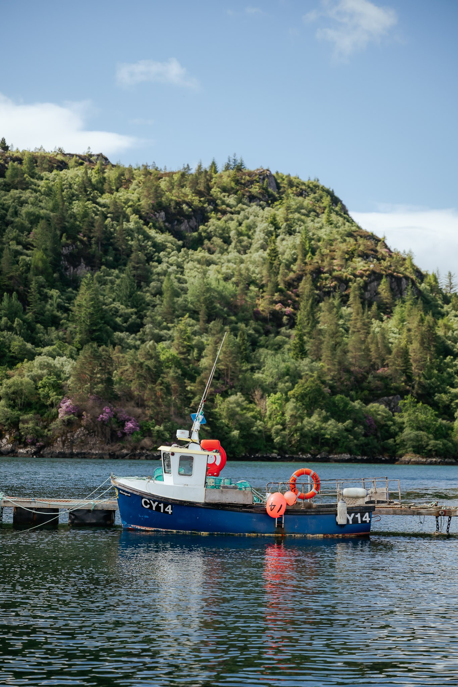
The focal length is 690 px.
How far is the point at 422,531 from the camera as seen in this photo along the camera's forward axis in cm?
4772

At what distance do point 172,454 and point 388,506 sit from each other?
13.9m

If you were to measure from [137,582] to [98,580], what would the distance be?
151 centimetres

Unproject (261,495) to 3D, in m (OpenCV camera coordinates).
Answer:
(2.02, 9.43, 42.56)

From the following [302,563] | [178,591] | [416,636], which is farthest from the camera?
[302,563]

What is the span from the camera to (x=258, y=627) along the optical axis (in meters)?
20.9

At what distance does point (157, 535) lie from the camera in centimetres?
3909

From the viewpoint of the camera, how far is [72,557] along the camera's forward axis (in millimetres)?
31766

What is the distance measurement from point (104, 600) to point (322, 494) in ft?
66.4

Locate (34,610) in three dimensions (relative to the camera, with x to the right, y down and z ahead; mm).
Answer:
(-6195, 8522, 21906)

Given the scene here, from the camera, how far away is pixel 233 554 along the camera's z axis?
34469 mm

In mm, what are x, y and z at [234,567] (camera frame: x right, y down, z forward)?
(226, 10076, 30906)

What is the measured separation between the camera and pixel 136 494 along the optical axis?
38.5m

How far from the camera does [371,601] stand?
82.3ft

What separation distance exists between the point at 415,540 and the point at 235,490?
12.6 metres

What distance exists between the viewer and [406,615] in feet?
75.7

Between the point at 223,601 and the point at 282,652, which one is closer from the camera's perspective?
the point at 282,652

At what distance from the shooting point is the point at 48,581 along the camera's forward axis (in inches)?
1037

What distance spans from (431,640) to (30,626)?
38.6 feet

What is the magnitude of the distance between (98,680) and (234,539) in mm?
23517

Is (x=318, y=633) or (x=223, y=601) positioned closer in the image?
(x=318, y=633)

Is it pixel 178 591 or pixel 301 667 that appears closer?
pixel 301 667

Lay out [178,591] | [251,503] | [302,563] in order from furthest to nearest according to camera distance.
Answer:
[251,503] → [302,563] → [178,591]
